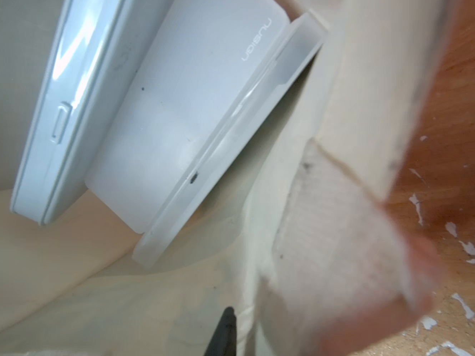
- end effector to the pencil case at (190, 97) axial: 115 mm
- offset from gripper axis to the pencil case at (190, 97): left by 50 mm, then up by 63 mm
